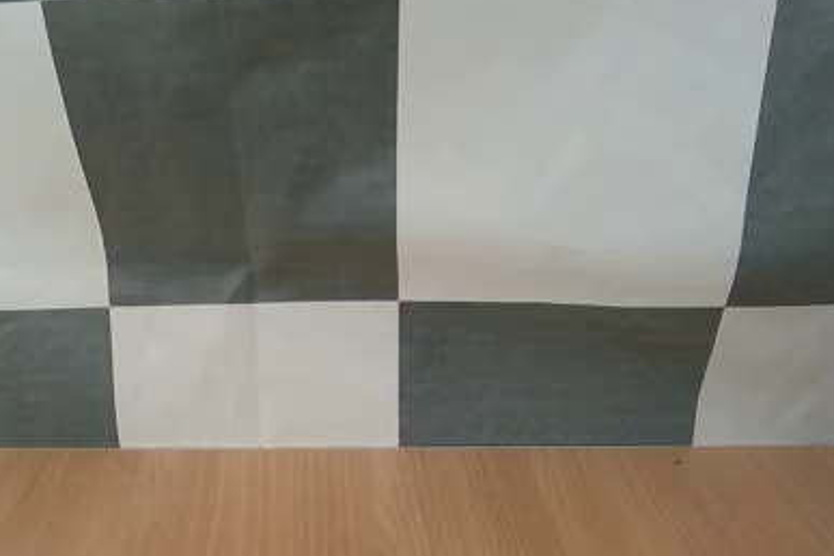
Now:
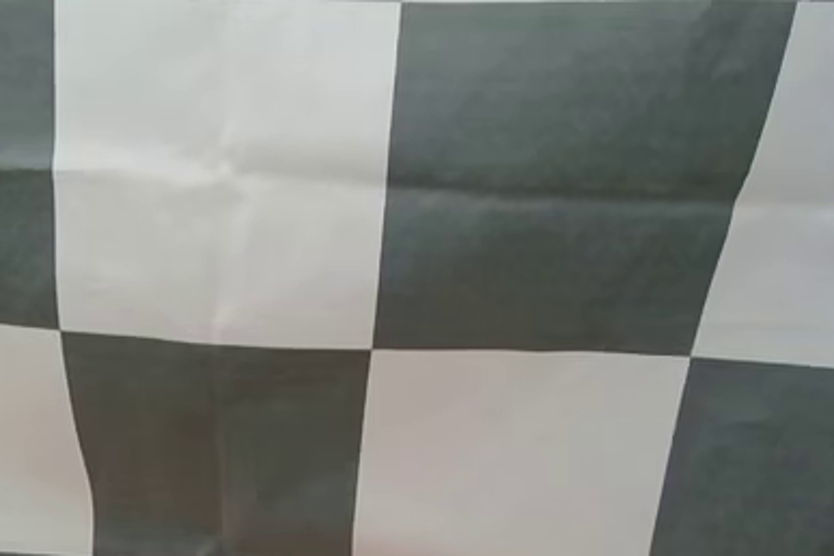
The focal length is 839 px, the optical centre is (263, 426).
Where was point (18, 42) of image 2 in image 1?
out of view
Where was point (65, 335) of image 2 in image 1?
[47, 5]
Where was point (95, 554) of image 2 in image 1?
[113, 302]
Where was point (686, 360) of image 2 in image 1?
out of view
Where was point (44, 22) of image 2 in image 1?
out of view
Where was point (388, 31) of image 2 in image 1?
out of view
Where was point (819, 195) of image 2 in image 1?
out of view
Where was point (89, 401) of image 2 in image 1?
[84, 96]
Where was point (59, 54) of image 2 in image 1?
out of view
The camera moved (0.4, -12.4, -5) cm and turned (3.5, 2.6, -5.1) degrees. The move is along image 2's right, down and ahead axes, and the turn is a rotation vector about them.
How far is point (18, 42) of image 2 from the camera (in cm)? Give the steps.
Same point in image 1: out of view, so can't triangulate
Estimated depth ≈ 37.2 cm
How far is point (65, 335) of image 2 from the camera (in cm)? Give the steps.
Same point in image 1: (47, 5)
Lens distortion: small
With the camera's turn undone = (47, 5) rotated by (-3.5, -2.6, 5.1) degrees = (48, 44)
Disparity in y = 44 - 335 = -291 px
Pixels from centre = 44 - 426 = -382 px
Depth = (focal length * move down - pixels from centre * move ahead) / disparity = (839 * (-12.4) - (-382) * (-5)) / (-291) = (-10403.6 - 1910) / (-291) = -12313.6 / (-291) = 42.3 cm
